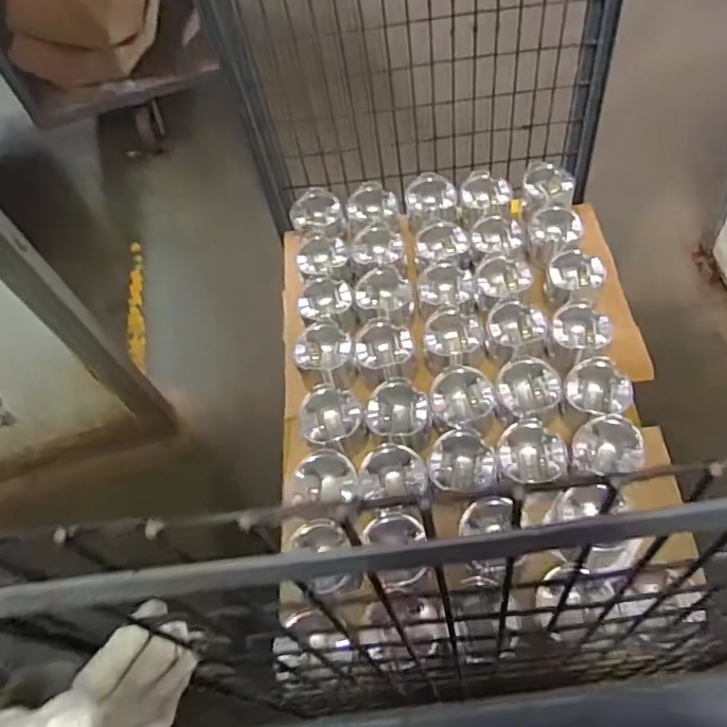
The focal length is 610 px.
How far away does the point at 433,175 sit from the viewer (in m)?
1.331

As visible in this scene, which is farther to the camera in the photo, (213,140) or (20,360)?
(213,140)

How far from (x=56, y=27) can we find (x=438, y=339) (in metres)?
1.933

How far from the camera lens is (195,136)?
7.711 feet

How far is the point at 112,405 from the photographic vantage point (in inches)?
66.39

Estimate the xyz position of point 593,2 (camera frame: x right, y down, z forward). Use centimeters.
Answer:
(40.8, -63.3, 107.8)

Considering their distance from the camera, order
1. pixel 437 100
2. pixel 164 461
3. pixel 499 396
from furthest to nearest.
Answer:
pixel 164 461 > pixel 437 100 > pixel 499 396

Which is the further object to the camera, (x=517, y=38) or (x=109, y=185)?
(x=109, y=185)

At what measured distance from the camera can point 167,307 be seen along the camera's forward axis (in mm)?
1972

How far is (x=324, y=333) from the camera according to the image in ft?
3.899

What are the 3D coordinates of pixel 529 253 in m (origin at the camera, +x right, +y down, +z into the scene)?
(0.350, -0.228, 1.268)

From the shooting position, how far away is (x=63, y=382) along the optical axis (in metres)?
1.560

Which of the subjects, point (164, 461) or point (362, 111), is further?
point (164, 461)

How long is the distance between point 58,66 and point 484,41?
5.662ft

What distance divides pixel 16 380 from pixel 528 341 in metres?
1.145

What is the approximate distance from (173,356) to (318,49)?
1.112 metres

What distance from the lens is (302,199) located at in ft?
4.398

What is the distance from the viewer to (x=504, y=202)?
4.330ft

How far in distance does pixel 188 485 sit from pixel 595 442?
86.1 centimetres

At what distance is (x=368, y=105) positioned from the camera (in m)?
1.223

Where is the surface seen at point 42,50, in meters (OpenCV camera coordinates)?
(-1.081, -1.060, 2.242)

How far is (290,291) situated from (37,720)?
108.3 centimetres

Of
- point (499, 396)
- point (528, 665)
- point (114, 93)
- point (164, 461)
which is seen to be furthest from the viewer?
point (114, 93)
